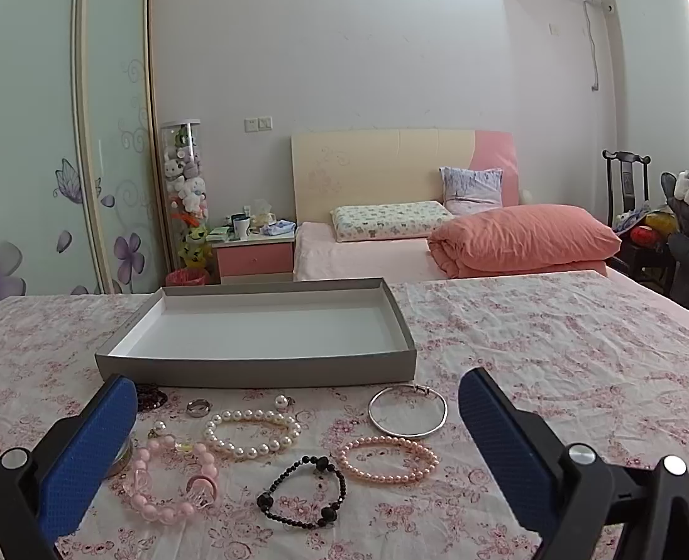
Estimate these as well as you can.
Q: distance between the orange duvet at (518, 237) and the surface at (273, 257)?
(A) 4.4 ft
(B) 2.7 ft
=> A
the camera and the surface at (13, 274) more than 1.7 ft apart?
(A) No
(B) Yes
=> B
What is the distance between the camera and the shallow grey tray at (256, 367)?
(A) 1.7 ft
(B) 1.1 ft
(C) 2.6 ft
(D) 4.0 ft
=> B
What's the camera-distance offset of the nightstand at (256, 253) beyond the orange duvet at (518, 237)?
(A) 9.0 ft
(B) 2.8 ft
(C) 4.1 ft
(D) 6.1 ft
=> B
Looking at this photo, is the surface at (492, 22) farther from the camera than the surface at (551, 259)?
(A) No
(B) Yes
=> B
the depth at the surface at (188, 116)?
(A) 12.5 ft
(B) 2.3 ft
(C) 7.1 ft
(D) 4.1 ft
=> C
